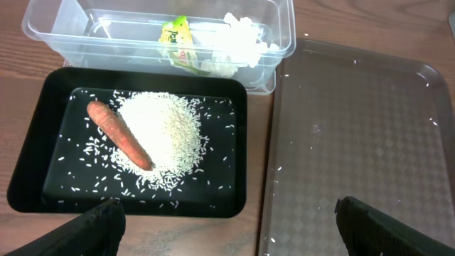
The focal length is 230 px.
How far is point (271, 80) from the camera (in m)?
0.376
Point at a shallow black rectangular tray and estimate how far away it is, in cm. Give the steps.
Location: (57, 120)
Endpoints: (26, 139), (245, 145)
Apparent span = sqrt((245 - 26)**2 + (145 - 139)**2) = 219 px
Real span ~ 27.7 cm
Distance from the camera = focal length * real span / apparent span = 230 * 27.7 / 219 = 29.1 cm
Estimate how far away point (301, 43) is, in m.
0.411
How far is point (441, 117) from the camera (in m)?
0.386
